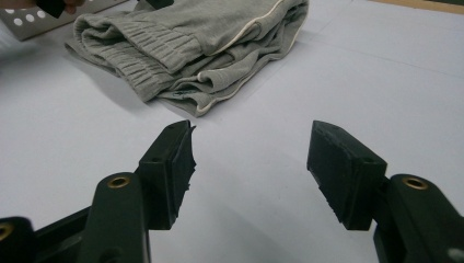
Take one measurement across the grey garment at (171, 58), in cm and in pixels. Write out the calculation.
Physical size ≈ 22.8 cm
Edges: (82, 58), (281, 58)
Apparent size = 281 - 82 = 199 px
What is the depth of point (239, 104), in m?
0.21
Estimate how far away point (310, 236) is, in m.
0.13
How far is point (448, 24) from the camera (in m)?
0.28
